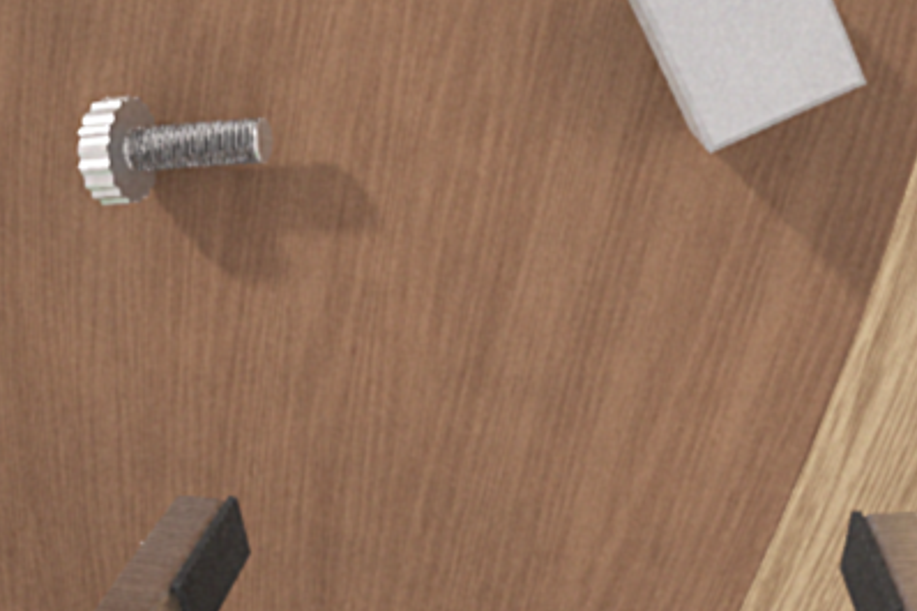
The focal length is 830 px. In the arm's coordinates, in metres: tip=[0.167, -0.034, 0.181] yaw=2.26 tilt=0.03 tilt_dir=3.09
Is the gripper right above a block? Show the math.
Block: pixel (747, 38)
Going straight down, the gripper lands at: (556, 329)
Error right in the picture: about 0.041 m
Error up in the picture: about 0.080 m
Picture right, in the arm's axes = (cos(yaw), sin(yaw)) = (cos(2.26), sin(2.26)) = (-0.636, 0.772)
Picture up, in the arm's axes = (-sin(yaw), cos(yaw)) = (-0.772, -0.636)
Move = error right * picture right + error up * picture up = 0.041 * (-0.636, 0.772) + 0.080 * (-0.772, -0.636) = (-0.088, -0.019) m
Goal = tip + move = (0.167, -0.034) + (-0.088, -0.019) = (0.079, -0.053) m
Distance to move = sqrt((-0.088)^2 + (-0.019)^2) = 0.090 m
Lined up (within 0.02 m)? 0.090 >= 0.02, so no
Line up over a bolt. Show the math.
Bolt: pixel (141, 148)
Going straight down, the gripper lands at: (556, 329)
Error right in the picture: about -0.106 m
Error up in the picture: about 0.057 m
Picture right, in the arm's axes = (cos(yaw), sin(yaw)) = (cos(2.26), sin(2.26)) = (-0.636, 0.772)
Picture up, in the arm's axes = (-sin(yaw), cos(yaw)) = (-0.772, -0.636)
Move = error right * picture right + error up * picture up = -0.106 * (-0.636, 0.772) + 0.057 * (-0.772, -0.636) = (0.023, -0.118) m
Goal = tip + move = (0.167, -0.034) + (0.023, -0.118) = (0.190, -0.152) m
Distance to move = sqrt(0.023^2 + (-0.118)^2) = 0.120 m
Already lined up (within 0.02 m)? 0.120 >= 0.02, so no
